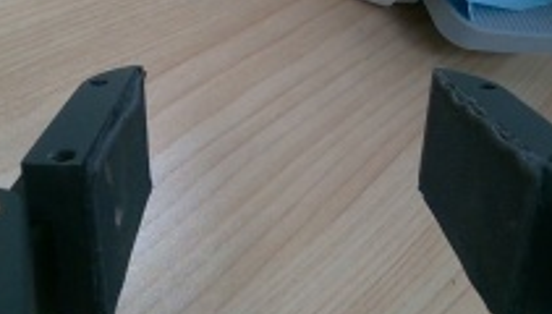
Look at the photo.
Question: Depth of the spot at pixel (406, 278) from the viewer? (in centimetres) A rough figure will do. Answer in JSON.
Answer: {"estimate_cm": 19}

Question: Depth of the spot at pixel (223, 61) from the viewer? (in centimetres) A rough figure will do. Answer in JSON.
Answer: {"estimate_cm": 21}

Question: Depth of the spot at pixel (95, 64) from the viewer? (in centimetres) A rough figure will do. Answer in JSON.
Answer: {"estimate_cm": 19}

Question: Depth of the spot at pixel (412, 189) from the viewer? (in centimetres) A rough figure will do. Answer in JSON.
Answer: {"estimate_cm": 21}

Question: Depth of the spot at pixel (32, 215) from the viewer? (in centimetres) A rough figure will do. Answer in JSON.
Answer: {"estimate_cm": 8}

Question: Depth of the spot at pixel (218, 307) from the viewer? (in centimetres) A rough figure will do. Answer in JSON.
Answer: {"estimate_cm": 16}

